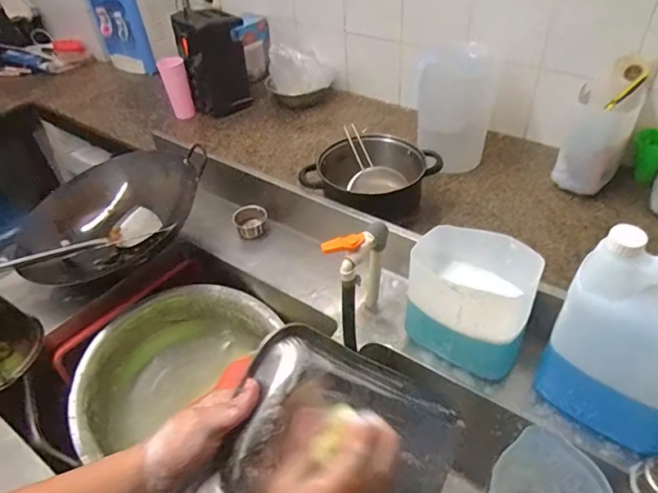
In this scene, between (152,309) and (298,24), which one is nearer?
(152,309)

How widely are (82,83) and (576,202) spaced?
5.857 ft

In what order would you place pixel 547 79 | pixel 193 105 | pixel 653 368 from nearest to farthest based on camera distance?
pixel 653 368 → pixel 547 79 → pixel 193 105

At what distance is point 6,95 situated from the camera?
1.794 meters

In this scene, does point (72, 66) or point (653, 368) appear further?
point (72, 66)

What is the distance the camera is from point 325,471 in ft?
1.323

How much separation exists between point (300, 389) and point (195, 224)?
0.754 meters

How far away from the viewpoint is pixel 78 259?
3.363 feet

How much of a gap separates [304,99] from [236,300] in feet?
2.406

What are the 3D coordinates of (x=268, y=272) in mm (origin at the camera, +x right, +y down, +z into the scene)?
(-128, 54, 992)

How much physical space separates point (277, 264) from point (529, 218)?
1.876ft

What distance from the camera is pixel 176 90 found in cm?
144.9

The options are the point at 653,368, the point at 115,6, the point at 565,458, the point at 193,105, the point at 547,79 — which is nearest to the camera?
the point at 653,368

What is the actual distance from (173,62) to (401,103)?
704mm

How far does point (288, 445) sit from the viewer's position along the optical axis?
0.414 metres

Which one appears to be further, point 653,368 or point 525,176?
point 525,176

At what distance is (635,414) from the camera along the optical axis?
0.624 metres

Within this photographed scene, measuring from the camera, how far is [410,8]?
48.45 inches

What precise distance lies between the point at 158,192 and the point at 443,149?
27.76 inches

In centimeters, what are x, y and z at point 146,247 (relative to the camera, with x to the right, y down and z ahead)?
(-40.5, 0.2, 105.4)

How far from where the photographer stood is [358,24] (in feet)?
4.541

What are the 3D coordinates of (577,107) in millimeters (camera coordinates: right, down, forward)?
(607, -339, 1096)

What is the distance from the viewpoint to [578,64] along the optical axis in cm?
106.3
